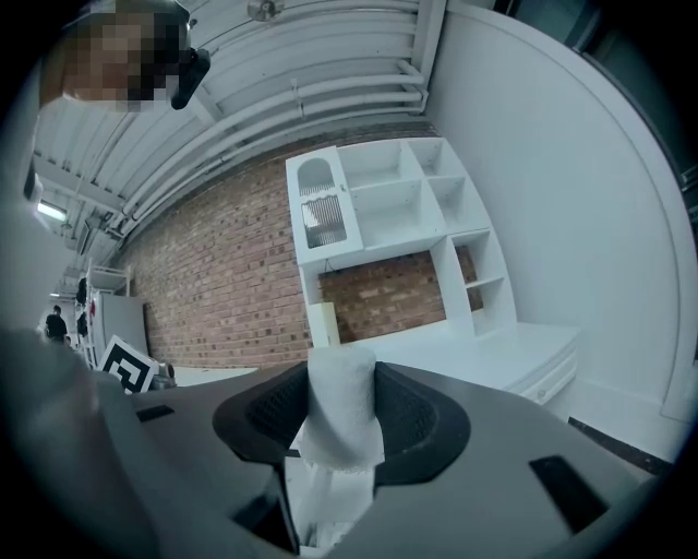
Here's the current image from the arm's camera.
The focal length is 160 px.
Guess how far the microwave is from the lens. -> I don't see the microwave anywhere in the frame.
